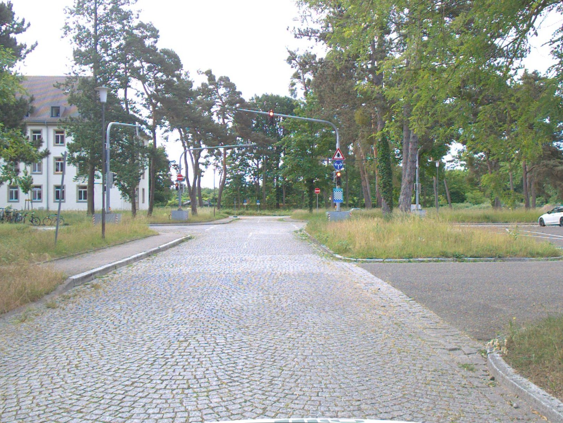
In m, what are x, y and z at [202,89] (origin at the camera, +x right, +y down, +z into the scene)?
(-10.88, -16.09, 78.80)

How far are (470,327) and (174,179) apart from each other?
50.2 metres

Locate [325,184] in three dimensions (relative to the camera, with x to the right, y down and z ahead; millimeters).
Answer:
(5192, -2991, 66672)

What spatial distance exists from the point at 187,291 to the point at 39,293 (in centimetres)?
250

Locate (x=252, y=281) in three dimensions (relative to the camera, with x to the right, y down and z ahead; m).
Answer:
(-0.59, 1.32, 11.38)

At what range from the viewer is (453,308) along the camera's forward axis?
8644mm

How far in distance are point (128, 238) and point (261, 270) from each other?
39.8 feet

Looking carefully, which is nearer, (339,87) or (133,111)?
(339,87)

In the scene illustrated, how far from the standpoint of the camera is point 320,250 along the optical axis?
2095 cm

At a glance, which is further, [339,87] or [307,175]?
[307,175]

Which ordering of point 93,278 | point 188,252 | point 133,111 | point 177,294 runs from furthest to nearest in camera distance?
point 133,111 > point 188,252 > point 93,278 > point 177,294

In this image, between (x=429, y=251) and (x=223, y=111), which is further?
(x=223, y=111)

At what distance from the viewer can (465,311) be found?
8398mm

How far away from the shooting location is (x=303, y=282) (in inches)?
451

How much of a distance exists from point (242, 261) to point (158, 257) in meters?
3.73

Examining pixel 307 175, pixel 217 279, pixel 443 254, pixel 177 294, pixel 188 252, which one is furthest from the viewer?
pixel 307 175

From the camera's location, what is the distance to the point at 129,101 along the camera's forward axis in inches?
2030

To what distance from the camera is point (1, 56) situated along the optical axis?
33.6ft

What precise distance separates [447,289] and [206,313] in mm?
4712

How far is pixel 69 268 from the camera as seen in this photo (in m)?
13.4

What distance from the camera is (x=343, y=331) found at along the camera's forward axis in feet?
23.0

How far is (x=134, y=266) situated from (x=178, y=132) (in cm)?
4008

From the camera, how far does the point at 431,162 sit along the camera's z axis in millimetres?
66316
